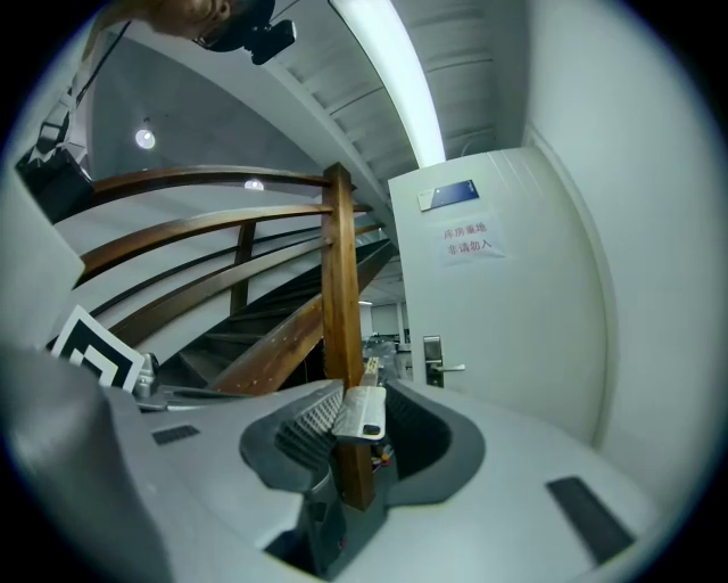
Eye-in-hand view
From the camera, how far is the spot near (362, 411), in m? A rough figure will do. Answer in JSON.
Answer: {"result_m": 0.09}
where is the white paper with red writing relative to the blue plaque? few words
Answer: below the blue plaque
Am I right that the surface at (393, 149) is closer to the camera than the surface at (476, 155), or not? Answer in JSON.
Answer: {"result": false}
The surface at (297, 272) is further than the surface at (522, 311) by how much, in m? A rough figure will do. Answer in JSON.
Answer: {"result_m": 1.81}
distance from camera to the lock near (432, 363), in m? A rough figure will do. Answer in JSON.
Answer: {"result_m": 0.64}
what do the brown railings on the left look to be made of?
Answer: They look like they're made of wood.
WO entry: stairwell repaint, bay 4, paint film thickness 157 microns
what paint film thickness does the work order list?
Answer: The work order lists 157 microns.
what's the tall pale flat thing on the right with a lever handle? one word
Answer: Door
